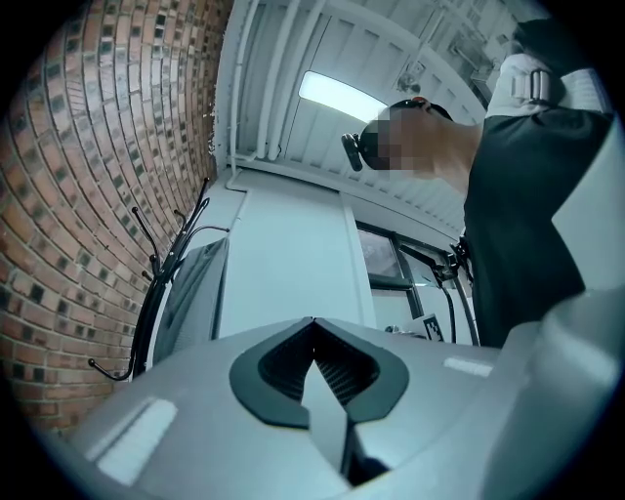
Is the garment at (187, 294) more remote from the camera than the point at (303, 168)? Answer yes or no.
No
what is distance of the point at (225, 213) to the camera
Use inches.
The point at (225, 213) has a depth from the camera of 40.7 inches.
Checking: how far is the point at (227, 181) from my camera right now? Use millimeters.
The camera is separated from the point at (227, 181) by 1244 millimeters.
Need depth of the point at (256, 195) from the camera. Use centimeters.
The point at (256, 195) is at a depth of 124.4 centimeters.
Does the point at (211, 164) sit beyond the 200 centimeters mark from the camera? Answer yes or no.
No
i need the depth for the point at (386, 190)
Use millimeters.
The camera is separated from the point at (386, 190) by 1862 millimeters.
